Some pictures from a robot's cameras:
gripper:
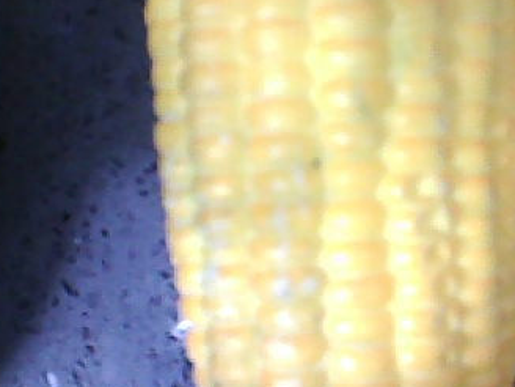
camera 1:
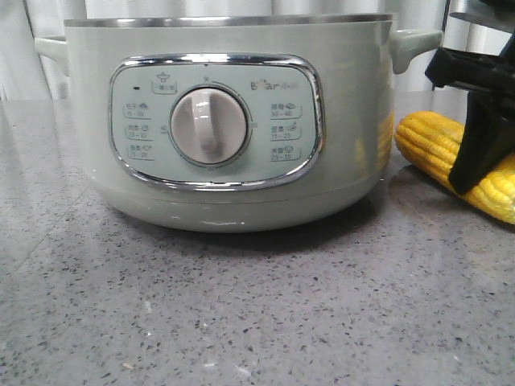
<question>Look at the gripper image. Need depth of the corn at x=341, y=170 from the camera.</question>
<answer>78 millimeters.</answer>
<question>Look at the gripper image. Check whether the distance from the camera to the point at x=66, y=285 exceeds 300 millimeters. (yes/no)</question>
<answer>No.</answer>
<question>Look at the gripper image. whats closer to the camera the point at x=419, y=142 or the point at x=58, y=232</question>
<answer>The point at x=419, y=142.</answer>
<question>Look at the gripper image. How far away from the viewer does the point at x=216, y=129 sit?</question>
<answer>82 millimeters.</answer>
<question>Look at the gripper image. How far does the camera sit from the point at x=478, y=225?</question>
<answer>81 millimeters.</answer>
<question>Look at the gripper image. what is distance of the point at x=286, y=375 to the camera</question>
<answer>83 millimeters.</answer>
